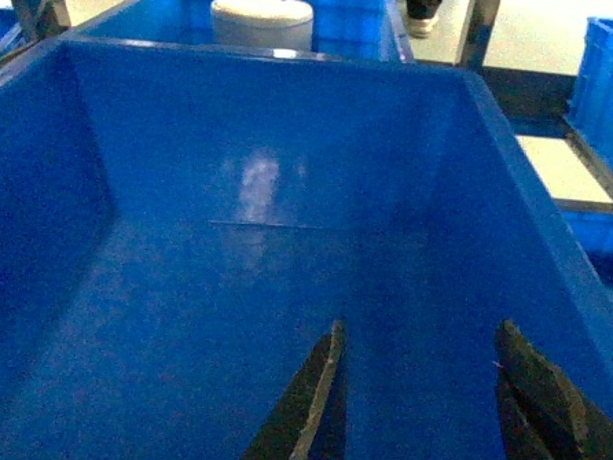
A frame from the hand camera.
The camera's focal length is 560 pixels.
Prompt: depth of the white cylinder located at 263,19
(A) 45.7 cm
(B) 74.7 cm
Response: B

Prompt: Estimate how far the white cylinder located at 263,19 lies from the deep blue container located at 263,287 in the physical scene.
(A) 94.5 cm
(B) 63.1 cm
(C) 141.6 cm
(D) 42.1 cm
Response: D

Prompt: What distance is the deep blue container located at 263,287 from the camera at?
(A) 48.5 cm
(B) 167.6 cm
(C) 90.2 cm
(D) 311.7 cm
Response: A

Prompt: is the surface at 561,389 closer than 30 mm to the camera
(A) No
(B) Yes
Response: A

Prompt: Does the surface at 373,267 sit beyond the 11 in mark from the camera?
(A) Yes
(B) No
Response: A

